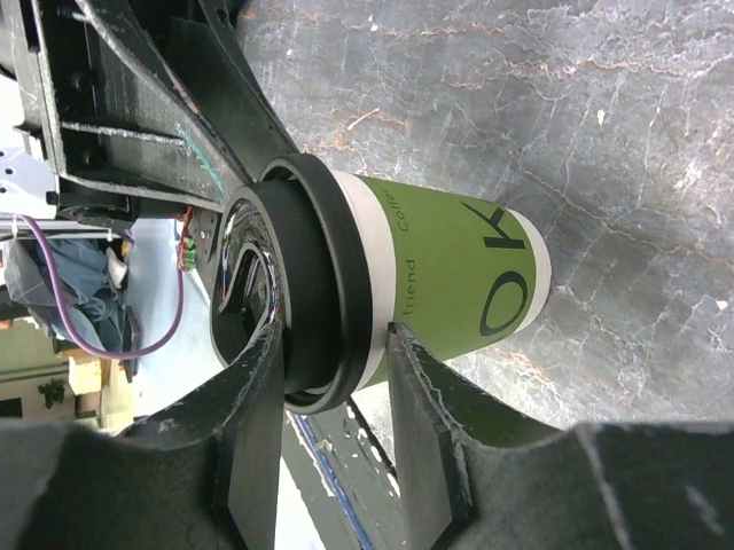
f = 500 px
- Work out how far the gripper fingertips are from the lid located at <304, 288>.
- 2.1 cm.
